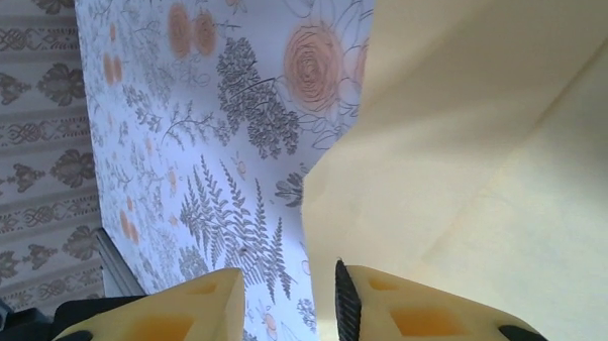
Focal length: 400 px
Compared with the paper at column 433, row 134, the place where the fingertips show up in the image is lower.
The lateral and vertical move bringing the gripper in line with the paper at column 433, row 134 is 49mm to the right and 15mm up.
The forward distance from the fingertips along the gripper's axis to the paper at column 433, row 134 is 51mm.
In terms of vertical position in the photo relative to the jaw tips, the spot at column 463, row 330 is further down.
